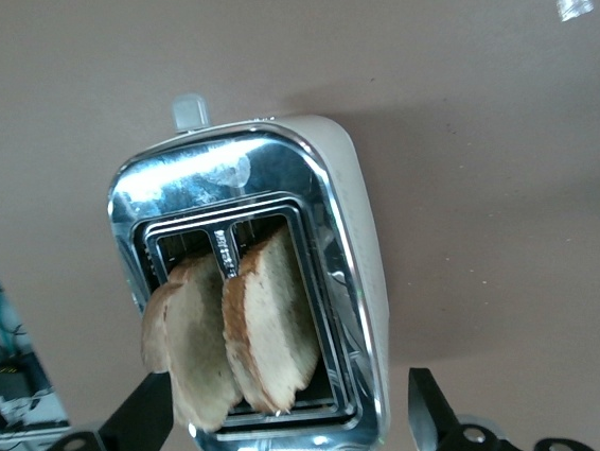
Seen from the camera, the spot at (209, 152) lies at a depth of 0.237 m.
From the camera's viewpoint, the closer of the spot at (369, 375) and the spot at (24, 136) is the spot at (369, 375).
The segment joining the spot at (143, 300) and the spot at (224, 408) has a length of 0.088 m.
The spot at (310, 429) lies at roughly 0.281 m from the camera.
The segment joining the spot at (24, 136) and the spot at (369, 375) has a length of 0.449 m.
